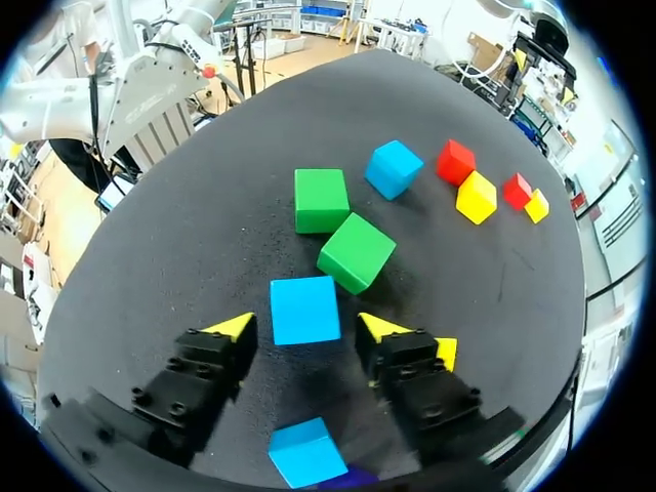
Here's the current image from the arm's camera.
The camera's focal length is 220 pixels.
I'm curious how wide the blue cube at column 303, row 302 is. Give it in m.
0.029 meters
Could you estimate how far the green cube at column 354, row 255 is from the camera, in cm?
10.6 centimeters
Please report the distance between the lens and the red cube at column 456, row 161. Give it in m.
0.156 meters
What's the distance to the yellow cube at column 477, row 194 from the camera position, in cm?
14.0 centimeters
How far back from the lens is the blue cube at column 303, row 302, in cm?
9.3 centimeters
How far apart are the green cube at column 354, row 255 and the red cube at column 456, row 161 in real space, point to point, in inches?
5.7 inches
